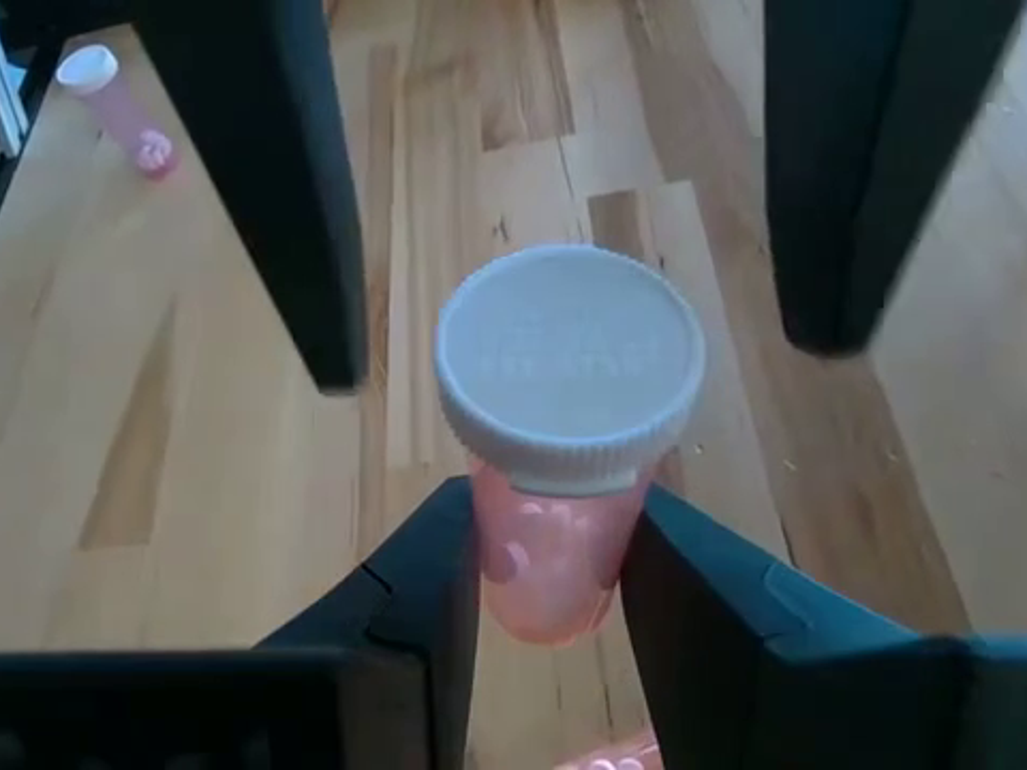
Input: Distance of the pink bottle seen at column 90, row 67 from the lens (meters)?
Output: Around 0.313 m
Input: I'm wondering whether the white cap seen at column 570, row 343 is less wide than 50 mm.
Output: Yes
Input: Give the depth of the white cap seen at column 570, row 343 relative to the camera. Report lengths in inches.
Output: Around 2.7 in
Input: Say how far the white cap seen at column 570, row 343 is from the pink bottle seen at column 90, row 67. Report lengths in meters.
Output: Around 0.339 m
